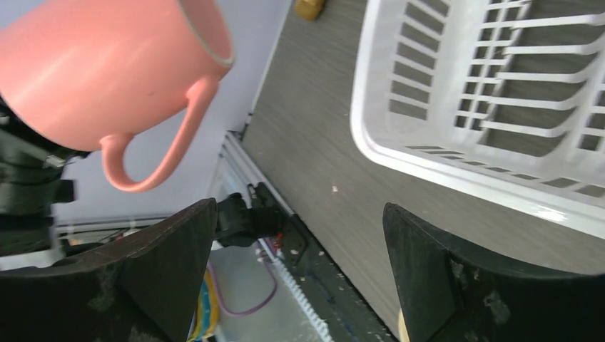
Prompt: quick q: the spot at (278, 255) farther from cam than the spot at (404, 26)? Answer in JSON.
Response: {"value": true}

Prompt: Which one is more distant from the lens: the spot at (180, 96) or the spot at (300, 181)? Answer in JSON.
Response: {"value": "spot at (300, 181)"}

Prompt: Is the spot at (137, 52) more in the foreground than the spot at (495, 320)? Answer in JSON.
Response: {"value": false}

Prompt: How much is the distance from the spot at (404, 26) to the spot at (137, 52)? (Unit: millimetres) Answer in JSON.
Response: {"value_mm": 271}

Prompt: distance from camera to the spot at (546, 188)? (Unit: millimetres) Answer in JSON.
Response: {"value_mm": 200}

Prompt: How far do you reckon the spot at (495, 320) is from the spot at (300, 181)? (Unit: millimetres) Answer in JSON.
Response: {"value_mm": 543}

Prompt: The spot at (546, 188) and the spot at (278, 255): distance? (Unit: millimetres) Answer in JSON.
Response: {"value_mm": 519}

